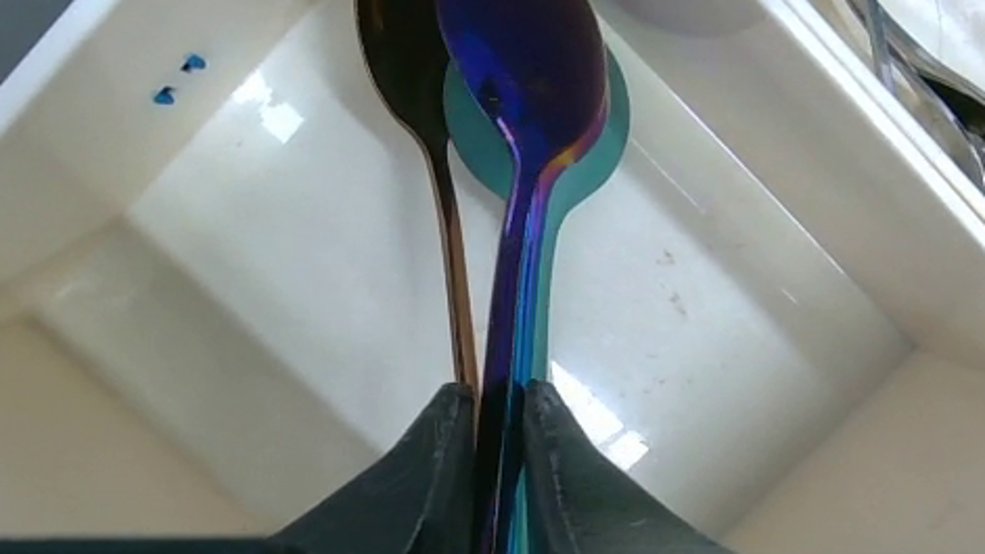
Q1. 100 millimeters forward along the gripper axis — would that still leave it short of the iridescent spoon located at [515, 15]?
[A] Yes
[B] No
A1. [B]

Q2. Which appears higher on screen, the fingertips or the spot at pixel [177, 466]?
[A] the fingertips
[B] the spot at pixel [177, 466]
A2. [A]

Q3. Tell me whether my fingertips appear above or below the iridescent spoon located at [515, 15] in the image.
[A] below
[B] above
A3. [A]

